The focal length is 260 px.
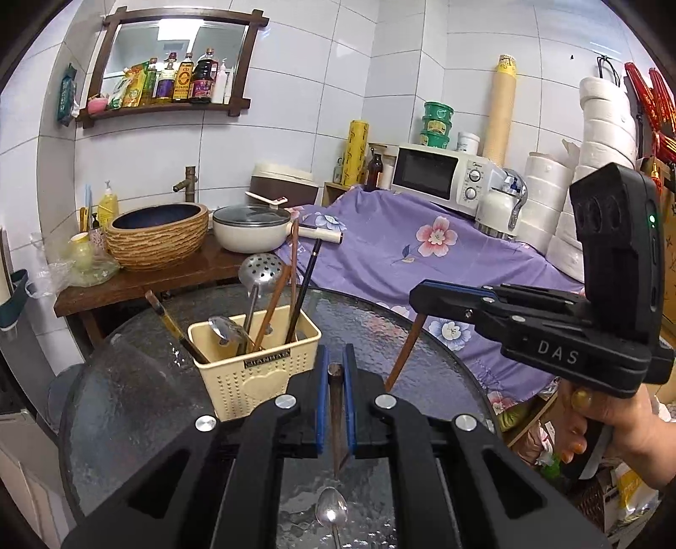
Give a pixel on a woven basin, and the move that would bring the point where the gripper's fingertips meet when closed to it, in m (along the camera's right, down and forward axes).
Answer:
[159, 237], offset (-0.501, -0.171, 0.467)

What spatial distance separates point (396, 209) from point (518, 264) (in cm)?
56.5

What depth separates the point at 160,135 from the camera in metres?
0.75

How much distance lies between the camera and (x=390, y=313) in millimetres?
651

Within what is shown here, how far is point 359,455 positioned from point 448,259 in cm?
89.9

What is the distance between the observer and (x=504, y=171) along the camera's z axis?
90.5 cm

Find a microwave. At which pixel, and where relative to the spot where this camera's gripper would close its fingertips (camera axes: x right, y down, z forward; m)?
(443, 177), offset (0.444, -0.485, 0.820)

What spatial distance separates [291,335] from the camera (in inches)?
12.85

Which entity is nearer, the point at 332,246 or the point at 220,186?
the point at 332,246

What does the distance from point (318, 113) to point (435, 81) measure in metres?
0.70

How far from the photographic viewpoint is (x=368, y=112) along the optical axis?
1263 millimetres

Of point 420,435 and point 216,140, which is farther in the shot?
point 216,140

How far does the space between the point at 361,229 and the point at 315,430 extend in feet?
3.42

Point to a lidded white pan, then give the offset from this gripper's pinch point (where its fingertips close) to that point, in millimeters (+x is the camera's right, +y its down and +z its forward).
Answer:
[254,230], offset (-262, -207, 644)

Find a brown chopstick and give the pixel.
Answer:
(338,422)

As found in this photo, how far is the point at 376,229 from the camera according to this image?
1.07 m

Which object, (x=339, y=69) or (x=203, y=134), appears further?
(x=339, y=69)

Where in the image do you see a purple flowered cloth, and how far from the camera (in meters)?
(421, 252), 0.941 meters

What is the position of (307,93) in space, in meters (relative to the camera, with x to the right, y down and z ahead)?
(-0.152, -0.984, 1.057)

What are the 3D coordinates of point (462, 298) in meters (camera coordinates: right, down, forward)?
(0.069, 0.007, 0.131)

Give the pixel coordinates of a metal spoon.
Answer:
(331, 512)

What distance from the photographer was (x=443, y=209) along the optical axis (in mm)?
968

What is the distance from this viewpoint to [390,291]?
861 mm
